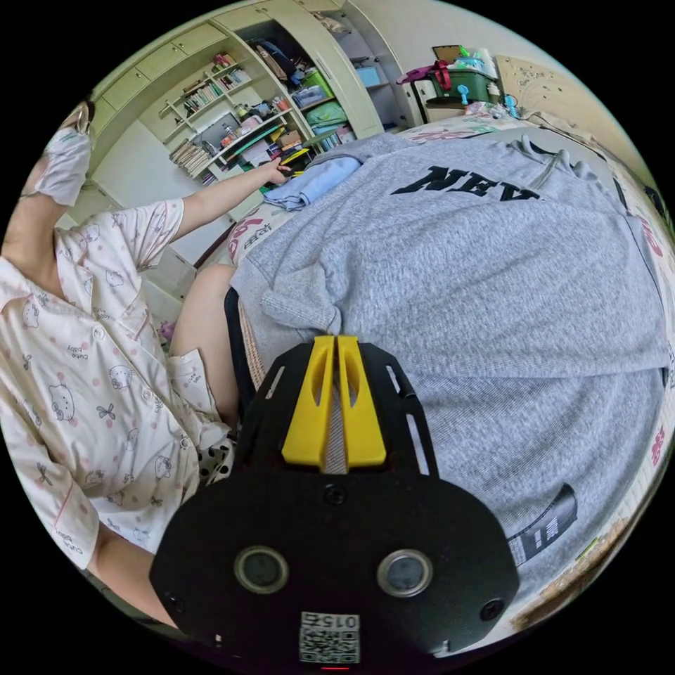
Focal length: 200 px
Please identify which of pixel (311, 233) and pixel (472, 281) is nearest the camera.
A. pixel (311, 233)
B. pixel (472, 281)

B. pixel (472, 281)

At what distance from the camera does pixel (485, 389) appear?
A. 4.6 inches
B. 2.5 inches
C. 8.6 inches
D. 16.0 inches

A. 4.6 inches

Work out how far pixel (485, 389) is from pixel (311, 233).
A. 23.4 inches
B. 13.0 inches
C. 75.5 inches
D. 42.1 inches

B. 13.0 inches

How far is pixel (472, 281) to pixel (396, 405)?
A. 10.0 inches
B. 5.8 inches
C. 17.5 inches
D. 3.3 inches

B. 5.8 inches

How far away from the viewer does pixel (396, 405) sit?
A. 1.4 inches
B. 13.7 inches
C. 3.0 inches
D. 6.4 inches

C. 3.0 inches

